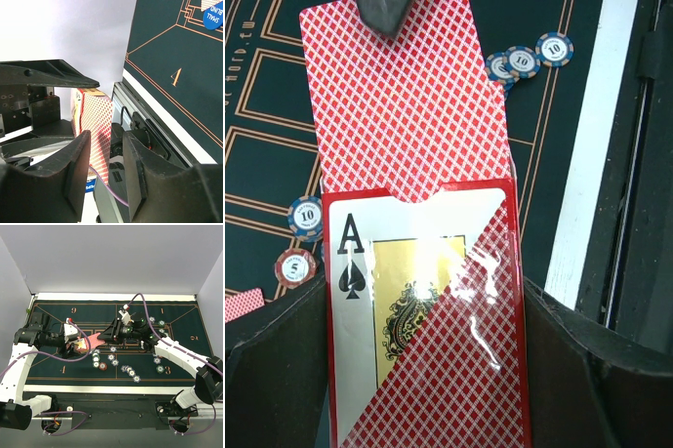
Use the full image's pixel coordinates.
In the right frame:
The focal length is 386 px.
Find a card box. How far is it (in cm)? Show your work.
Location: (422, 389)
Opposite edges: (324, 238), (516, 225)
Apparent size = √((516 − 324)² + (238 − 225)²) = 192 px
True size ≈ 6.3 cm
Depth = focal length × true size / apparent size = 386 × 6.3 / 192 = 12.7 cm
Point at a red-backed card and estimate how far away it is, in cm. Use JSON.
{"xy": [408, 107], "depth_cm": 13.1}
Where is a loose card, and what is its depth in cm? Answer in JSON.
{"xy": [232, 308], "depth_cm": 37.4}
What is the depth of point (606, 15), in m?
0.413
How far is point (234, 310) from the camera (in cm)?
37.3
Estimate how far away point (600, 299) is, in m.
0.379
